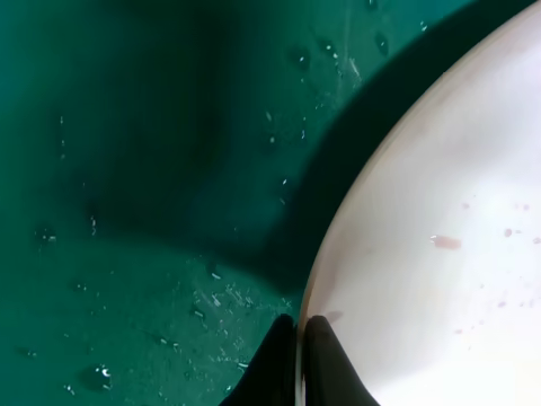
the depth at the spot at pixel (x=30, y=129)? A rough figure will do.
9 centimeters

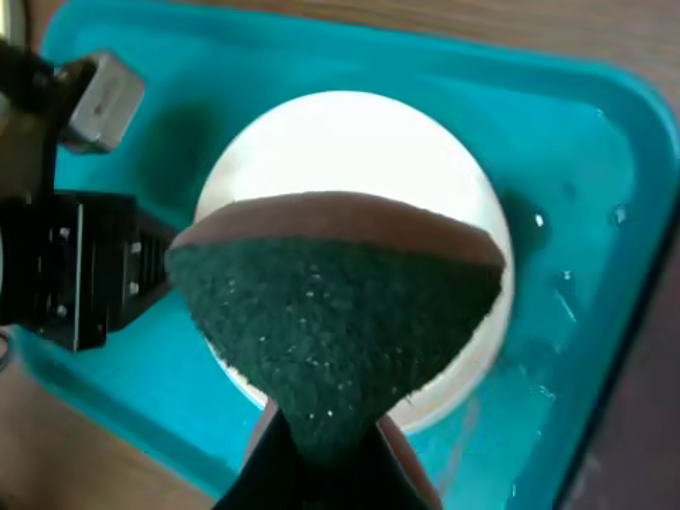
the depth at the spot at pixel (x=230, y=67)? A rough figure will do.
28 centimeters

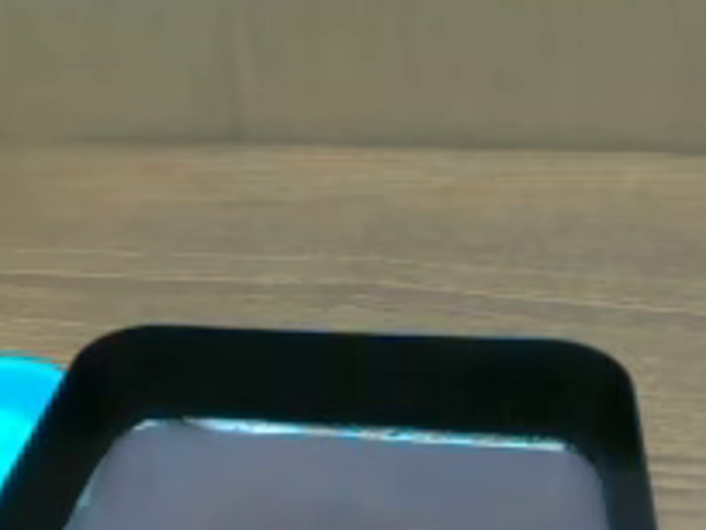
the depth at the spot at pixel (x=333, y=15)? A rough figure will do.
60 centimeters

